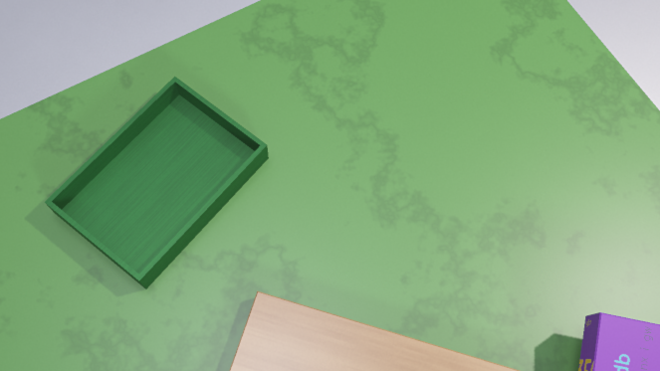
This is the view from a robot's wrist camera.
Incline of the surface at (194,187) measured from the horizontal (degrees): 0°
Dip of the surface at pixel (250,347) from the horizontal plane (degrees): 0°
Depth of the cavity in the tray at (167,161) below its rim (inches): 0.4 inches
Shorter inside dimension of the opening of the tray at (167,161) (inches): 1.8 inches
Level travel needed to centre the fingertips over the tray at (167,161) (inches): 5.1 inches
